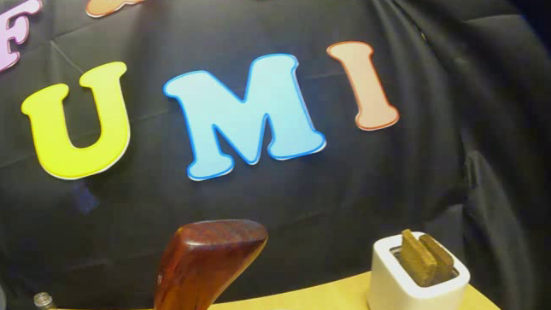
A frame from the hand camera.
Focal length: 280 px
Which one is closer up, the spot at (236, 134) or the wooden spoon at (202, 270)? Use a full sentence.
Out of the spot at (236, 134) and the wooden spoon at (202, 270), closest to the camera is the wooden spoon at (202, 270).
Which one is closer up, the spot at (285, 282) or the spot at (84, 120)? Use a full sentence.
Out of the spot at (285, 282) and the spot at (84, 120), closest to the camera is the spot at (84, 120).
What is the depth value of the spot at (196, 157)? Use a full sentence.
The camera is separated from the spot at (196, 157) by 669 millimetres.
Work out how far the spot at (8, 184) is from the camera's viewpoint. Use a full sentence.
The spot at (8, 184) appears at a camera distance of 502 millimetres.
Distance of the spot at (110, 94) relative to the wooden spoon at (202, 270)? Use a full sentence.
A string stretched from the wooden spoon at (202, 270) to the spot at (110, 94) would measure 693 millimetres.
